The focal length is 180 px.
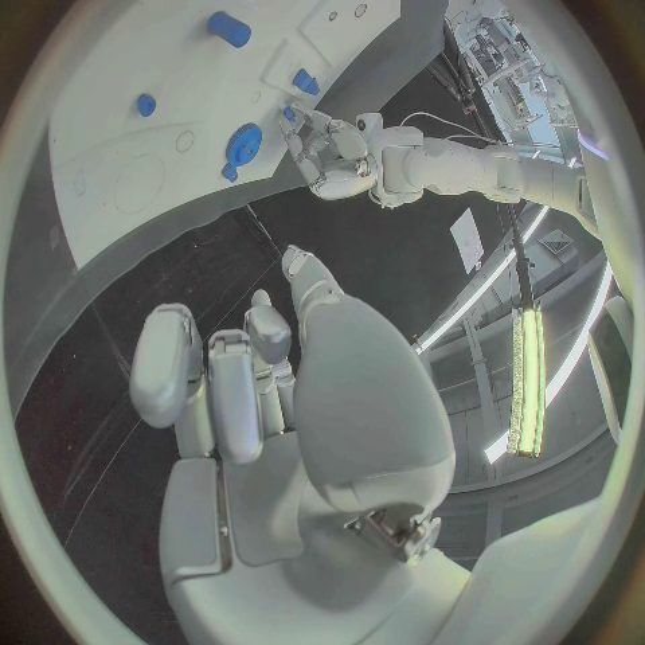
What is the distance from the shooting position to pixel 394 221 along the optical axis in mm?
920

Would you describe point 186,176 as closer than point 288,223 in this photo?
Yes

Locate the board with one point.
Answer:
[121,176]

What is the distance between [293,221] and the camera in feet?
3.110

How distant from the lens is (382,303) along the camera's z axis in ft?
3.512

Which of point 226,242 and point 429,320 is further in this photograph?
point 429,320

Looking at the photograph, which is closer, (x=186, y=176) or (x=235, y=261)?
(x=186, y=176)

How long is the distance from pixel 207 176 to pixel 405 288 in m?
1.080

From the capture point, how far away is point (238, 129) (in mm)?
184

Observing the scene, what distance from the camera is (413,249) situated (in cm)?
95.3

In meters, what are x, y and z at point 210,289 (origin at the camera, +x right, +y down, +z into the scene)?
(-0.456, -0.112, 0.705)

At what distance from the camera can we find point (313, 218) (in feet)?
3.089

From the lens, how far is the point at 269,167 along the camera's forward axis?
33.6cm

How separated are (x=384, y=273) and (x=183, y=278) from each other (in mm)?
1035

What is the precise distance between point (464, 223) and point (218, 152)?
1.349 m

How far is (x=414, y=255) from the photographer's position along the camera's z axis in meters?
0.964

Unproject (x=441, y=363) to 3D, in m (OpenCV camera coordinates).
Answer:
(2.111, 0.560, 2.594)

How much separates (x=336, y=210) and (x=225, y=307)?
698 mm
